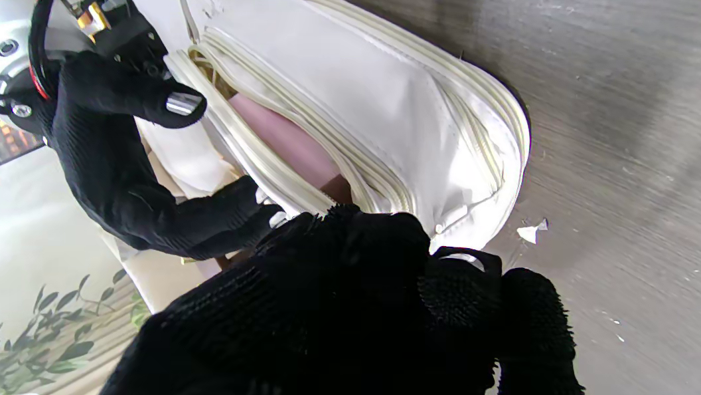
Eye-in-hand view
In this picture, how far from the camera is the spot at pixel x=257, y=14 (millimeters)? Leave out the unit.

232

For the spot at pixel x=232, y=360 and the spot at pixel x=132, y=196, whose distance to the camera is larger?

spot at pixel x=132, y=196

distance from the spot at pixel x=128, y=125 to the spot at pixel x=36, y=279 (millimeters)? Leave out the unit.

749

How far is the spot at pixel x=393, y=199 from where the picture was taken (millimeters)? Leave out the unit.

168

